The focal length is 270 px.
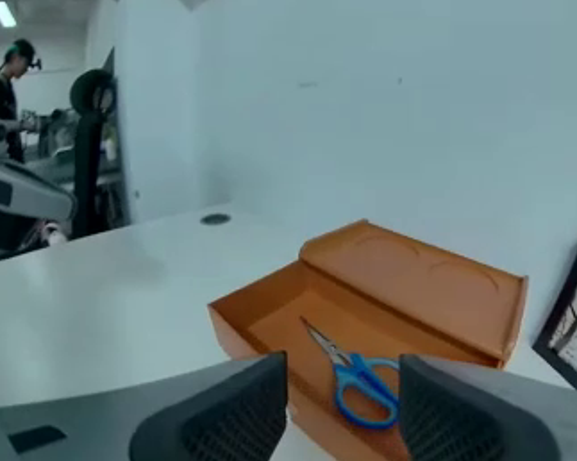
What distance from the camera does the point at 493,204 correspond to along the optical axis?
0.905 feet

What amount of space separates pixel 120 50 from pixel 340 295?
1045 millimetres

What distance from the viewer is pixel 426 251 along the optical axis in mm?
352

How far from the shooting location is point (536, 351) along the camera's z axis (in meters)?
0.234

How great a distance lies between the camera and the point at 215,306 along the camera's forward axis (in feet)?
0.913

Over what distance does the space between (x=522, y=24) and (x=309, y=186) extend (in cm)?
42.6

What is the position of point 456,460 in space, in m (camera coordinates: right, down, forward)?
(0.052, 0.078, 0.063)

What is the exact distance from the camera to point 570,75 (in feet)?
0.552

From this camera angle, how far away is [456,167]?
30.2cm

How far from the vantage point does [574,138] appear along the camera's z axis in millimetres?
185

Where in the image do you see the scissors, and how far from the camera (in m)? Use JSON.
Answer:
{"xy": [352, 379], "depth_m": 0.236}

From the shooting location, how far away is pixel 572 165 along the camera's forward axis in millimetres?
193

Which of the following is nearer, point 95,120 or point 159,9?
point 159,9

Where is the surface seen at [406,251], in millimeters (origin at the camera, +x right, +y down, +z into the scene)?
(165, 30, 355)

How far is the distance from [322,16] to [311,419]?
0.559 m

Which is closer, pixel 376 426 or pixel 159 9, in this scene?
pixel 376 426

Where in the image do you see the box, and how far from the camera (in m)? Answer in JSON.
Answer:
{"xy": [284, 295], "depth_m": 0.339}

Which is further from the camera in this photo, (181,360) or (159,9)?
(159,9)

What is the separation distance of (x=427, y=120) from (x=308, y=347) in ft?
1.069
